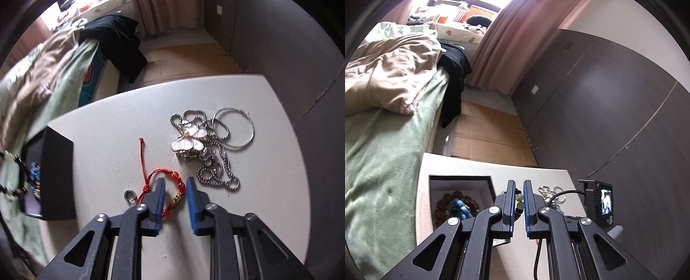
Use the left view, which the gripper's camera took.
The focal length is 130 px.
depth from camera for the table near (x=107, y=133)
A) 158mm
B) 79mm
A
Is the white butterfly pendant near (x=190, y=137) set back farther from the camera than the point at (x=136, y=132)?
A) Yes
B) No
B
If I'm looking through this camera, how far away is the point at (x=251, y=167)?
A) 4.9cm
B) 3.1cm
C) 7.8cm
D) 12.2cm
D
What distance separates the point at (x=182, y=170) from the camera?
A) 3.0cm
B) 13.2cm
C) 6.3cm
B
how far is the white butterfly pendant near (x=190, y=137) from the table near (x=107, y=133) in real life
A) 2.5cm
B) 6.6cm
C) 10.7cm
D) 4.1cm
C
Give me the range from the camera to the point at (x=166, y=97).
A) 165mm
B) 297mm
A
